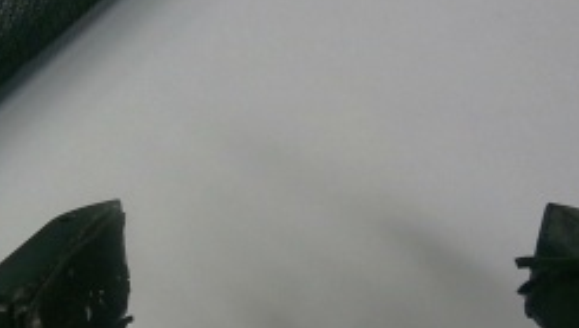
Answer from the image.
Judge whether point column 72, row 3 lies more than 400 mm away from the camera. no
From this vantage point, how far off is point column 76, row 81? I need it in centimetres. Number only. 27.3
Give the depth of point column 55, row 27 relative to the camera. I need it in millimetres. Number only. 285
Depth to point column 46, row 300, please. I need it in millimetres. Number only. 67
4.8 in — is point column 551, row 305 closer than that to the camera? yes
